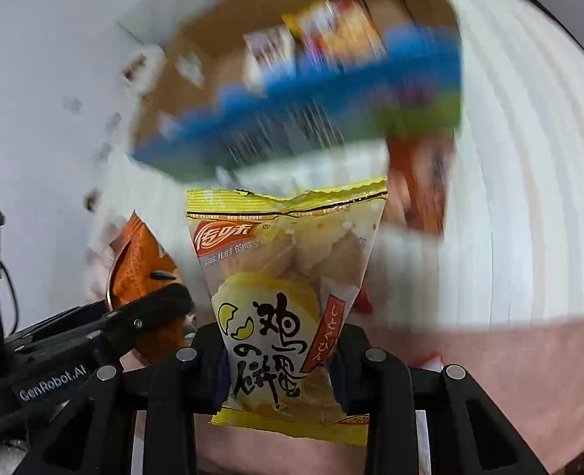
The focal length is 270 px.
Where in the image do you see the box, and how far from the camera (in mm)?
(203,48), 339 mm

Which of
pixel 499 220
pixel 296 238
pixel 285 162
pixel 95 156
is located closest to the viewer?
pixel 296 238

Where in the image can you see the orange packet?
(140, 268)

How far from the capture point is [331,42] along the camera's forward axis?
24.7cm

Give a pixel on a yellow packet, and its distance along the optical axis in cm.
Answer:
(286,286), 7.9 cm

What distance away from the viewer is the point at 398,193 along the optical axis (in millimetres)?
218

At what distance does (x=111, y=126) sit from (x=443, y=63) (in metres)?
1.46

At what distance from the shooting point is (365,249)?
0.256 ft

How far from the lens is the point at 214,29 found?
307 millimetres

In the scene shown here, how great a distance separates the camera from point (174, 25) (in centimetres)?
115.3

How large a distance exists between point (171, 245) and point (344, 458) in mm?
343

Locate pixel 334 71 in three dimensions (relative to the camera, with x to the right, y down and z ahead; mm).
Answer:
(25, -95, 134)

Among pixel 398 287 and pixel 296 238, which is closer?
pixel 296 238

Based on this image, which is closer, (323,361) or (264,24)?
(323,361)

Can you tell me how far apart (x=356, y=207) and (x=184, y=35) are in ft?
1.39

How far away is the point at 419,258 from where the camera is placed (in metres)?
0.21

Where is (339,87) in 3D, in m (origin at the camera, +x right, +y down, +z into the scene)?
(0.030, -0.092, 0.147)

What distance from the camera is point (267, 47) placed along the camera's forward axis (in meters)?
0.31

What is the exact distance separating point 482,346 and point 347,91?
0.706ft

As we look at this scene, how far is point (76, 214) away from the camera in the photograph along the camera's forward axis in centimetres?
88.2
